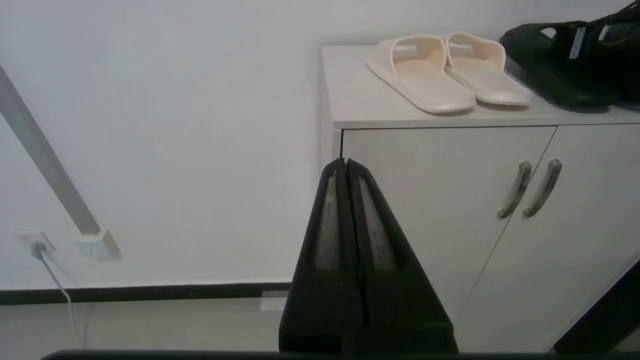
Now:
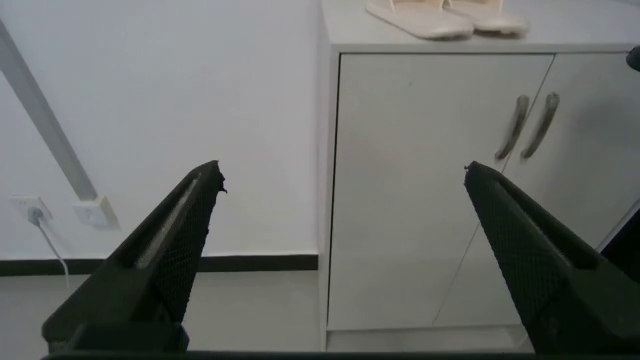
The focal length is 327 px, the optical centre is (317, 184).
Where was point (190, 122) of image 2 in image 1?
[192, 161]
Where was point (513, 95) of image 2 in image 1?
[515, 162]
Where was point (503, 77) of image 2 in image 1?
[505, 146]
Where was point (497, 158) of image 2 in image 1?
[500, 216]
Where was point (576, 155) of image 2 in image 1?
[578, 212]
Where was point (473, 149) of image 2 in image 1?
[475, 209]
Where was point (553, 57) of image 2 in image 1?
[555, 128]
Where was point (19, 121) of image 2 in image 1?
[22, 162]
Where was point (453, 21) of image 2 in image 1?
[455, 96]
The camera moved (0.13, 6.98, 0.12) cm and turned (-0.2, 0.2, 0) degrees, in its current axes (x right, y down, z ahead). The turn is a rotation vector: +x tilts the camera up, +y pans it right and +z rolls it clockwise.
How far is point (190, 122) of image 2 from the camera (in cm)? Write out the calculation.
In image 1: (192, 161)
Lens distortion: small
Corrected for the turn = (192, 161) rotated by (0.2, -0.2, 0) degrees = (191, 160)
Disparity in y = 160 − 122 = 38 px
Pixels from centre = 160 − 184 = -24 px
Depth = (focal length × move down − pixels from centre × move ahead) ÷ disparity = (327 × 6.98 − (-24) × 0.12) ÷ 38 = (2282.46 − (-2.88)) ÷ 38 = 2285.34 ÷ 38 = 60.1 cm
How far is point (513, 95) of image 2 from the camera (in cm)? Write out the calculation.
In image 1: (515, 162)
Lens distortion: small
Corrected for the turn = (515, 162) rotated by (0.2, -0.2, 0) degrees = (513, 161)
Disparity in y = 161 − 95 = 66 px
Pixels from centre = 161 − 184 = -23 px
Depth = (focal length × move down − pixels from centre × move ahead) ÷ disparity = (327 × 6.98 − (-23) × 0.12) ÷ 66 = (2282.46 − (-2.76)) ÷ 66 = 2285.22 ÷ 66 = 34.6 cm
